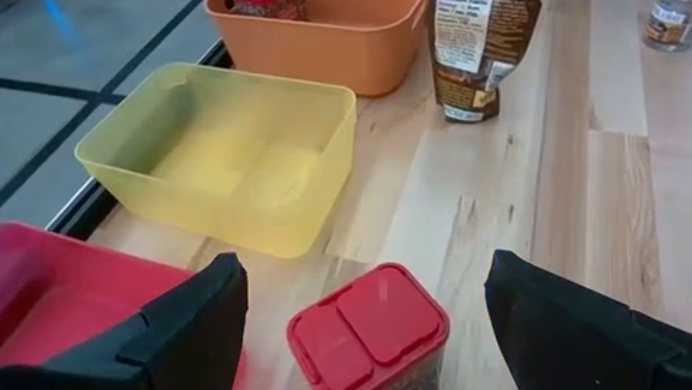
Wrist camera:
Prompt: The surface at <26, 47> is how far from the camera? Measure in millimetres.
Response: Approximately 2460 mm.

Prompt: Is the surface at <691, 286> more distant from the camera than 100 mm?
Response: yes

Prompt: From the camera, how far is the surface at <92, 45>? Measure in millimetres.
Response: About 2387 mm.

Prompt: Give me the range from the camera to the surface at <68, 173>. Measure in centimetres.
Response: Depth: 170.9 cm.

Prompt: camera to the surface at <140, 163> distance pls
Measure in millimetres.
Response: The depth is 389 mm.

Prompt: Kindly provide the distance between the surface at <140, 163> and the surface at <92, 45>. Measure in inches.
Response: The distance is about 96.5 in.

